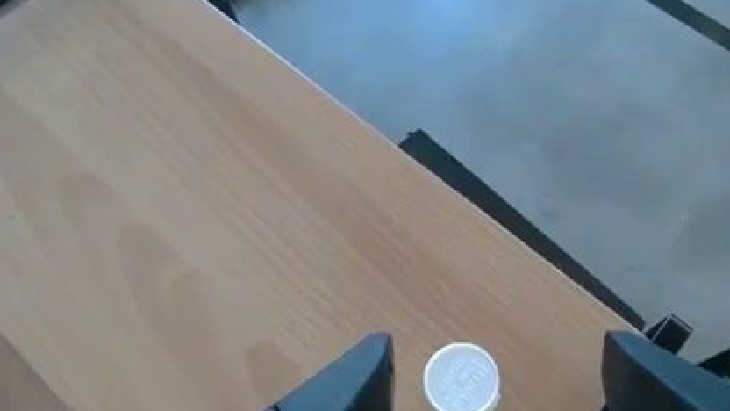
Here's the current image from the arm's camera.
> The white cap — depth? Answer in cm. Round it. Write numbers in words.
Twenty centimetres
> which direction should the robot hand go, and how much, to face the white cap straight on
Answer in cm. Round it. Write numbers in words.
Left one centimetre and down five centimetres
